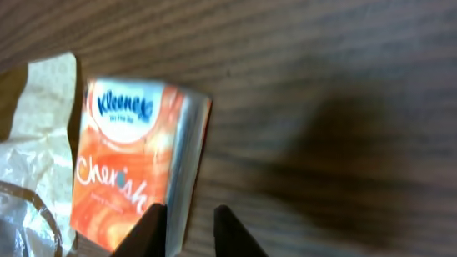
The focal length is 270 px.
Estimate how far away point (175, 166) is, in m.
0.105
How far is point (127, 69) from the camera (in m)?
0.140
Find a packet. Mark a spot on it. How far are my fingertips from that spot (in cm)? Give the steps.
Where the fingertips would meet: pixel (192, 218), depth ≈ 9.5 cm
Packet: pixel (143, 116), depth ≈ 10.5 cm
Forward = object depth - fingertip depth = 10.5 - 9.5 = 1.0 cm
Right of the fingertips ≈ -1.9 cm
Down from the fingertips ≈ -3.6 cm
Straight-line distance = √(forward² + right² + down²) = √(1.0² + (-1.9)² + (-3.6)²) = 4.2 cm
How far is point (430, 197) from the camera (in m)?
0.087
